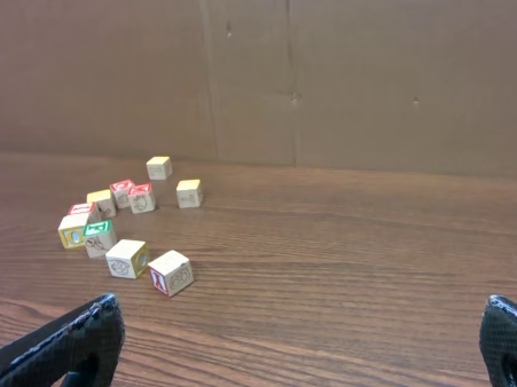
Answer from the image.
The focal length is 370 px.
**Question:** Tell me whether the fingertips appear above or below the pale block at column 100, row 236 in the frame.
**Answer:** below

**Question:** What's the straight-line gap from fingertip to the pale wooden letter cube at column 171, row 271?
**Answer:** 11.8 inches

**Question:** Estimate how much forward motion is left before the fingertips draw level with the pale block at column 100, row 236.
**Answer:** 11.3 inches

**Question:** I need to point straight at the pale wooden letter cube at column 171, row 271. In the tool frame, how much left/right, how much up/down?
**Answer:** left 5.0 inches, down 6.4 inches

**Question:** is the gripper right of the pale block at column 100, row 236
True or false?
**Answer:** true

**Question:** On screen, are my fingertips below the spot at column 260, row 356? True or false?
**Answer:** false

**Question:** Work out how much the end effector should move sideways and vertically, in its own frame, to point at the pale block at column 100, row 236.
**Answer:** left 9.1 inches, down 6.6 inches

